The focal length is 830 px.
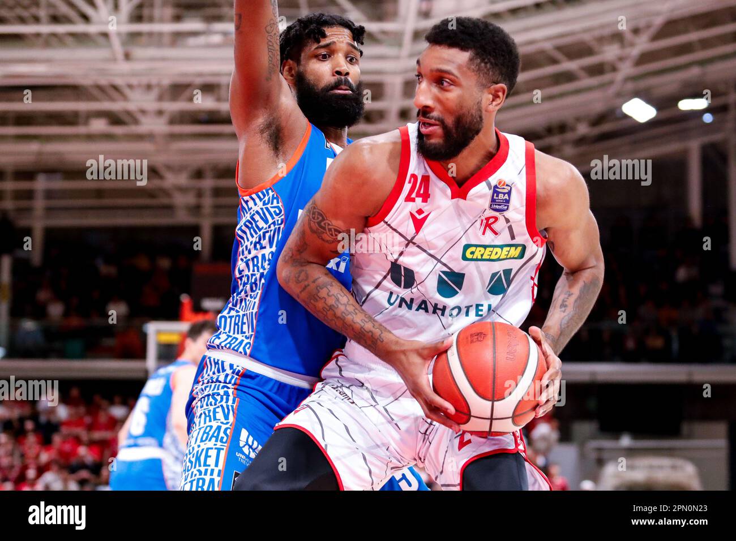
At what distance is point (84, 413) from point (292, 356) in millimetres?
11896

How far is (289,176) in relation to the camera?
122 inches

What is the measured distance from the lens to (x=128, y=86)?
47.1ft

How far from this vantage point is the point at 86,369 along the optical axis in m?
13.8

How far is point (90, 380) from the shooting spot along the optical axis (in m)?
14.1

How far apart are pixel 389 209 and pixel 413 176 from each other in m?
0.13

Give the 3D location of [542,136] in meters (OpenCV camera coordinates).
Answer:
(3.46, -2.68, 16.59)

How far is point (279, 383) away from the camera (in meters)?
2.96

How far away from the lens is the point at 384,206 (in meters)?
2.73

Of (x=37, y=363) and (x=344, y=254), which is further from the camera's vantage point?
(x=37, y=363)

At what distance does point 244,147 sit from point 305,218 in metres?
0.51

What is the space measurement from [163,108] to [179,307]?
3971 mm

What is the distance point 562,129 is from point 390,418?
1502 centimetres

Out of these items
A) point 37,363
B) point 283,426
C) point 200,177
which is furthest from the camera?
point 200,177

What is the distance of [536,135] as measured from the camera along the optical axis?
16.7 m

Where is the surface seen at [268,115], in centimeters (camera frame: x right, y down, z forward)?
(-37, -58, 310)

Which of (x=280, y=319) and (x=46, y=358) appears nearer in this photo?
(x=280, y=319)

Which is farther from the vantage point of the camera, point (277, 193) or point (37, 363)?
point (37, 363)

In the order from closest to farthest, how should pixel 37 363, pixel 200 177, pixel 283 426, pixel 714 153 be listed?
1. pixel 283 426
2. pixel 37 363
3. pixel 714 153
4. pixel 200 177

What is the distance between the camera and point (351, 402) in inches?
110

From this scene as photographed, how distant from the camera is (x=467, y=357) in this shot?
2.52 m

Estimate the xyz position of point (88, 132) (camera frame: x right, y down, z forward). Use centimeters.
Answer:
(-507, -250, 1513)

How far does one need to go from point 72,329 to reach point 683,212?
11.7m
